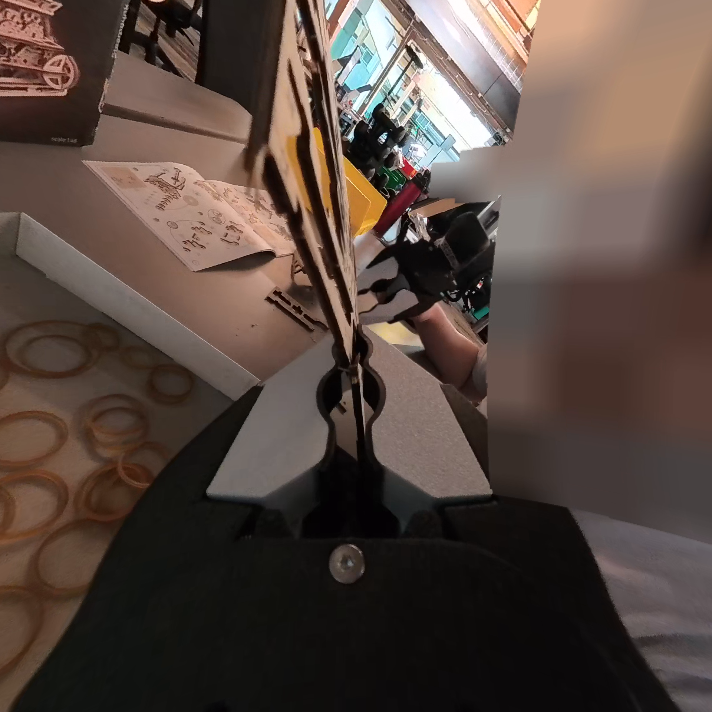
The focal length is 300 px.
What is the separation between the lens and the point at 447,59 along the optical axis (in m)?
4.964

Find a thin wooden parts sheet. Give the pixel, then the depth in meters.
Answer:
[308,161], 0.063 meters

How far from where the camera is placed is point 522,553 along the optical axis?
5.5cm

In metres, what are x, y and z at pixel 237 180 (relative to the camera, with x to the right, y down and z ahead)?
(-0.193, -0.285, 0.485)

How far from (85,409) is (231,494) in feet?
0.512

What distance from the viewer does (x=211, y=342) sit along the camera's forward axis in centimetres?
25.1

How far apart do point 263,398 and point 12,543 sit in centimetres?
13.0

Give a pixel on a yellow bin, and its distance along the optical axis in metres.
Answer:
(358, 193), 0.585 metres

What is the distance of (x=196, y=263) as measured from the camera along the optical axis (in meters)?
0.294

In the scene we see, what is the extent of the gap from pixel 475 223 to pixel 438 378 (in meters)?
0.333

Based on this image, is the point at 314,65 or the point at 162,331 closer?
the point at 314,65

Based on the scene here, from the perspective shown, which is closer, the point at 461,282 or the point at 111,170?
the point at 111,170

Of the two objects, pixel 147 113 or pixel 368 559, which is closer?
pixel 368 559

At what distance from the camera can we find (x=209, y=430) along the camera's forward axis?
0.264 ft

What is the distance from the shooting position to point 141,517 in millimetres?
61

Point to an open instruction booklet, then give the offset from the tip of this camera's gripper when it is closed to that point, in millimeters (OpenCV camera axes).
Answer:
(200, 219), offset (-171, -136, 176)

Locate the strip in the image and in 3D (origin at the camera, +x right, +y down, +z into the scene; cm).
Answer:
(296,310), at (-7.3, -5.7, 36.9)

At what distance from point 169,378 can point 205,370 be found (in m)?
0.023

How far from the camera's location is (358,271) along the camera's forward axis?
617 millimetres

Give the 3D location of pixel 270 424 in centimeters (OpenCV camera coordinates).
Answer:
(-2.4, 1.9, 8.2)

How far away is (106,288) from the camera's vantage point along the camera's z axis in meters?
0.191
